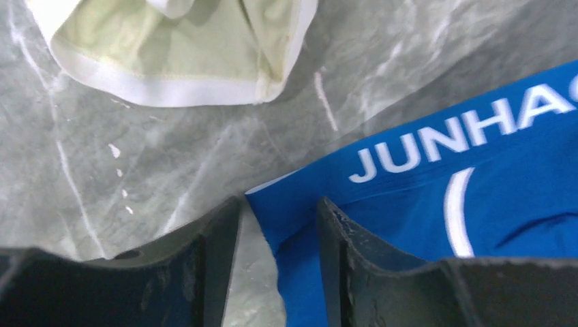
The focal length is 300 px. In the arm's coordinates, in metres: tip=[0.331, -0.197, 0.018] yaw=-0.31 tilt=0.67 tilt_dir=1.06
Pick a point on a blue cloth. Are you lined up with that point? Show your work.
Blue cloth: pixel (460, 190)
Where the gripper would land if lowered vertically: (275, 198)
Gap right in the picture: about 0.100 m
Gap up in the picture: about 0.003 m
Picture right, in the arm's axes = (cos(yaw), sin(yaw)) = (cos(-0.31), sin(-0.31)) = (0.952, -0.305)
Picture up, in the arm's axes = (-sin(yaw), cos(yaw)) = (0.305, 0.952)
Move = gap right * picture right + gap up * picture up = 0.100 * (0.952, -0.305) + 0.003 * (0.305, 0.952) = (0.096, -0.028) m
New position = tip + move = (0.331, -0.197) + (0.096, -0.028) = (0.427, -0.225) m
Length of the move = sqrt(0.096^2 + (-0.028)^2) = 0.100 m
Lined up (within 0.02 m)? 0.100 >= 0.02, so no
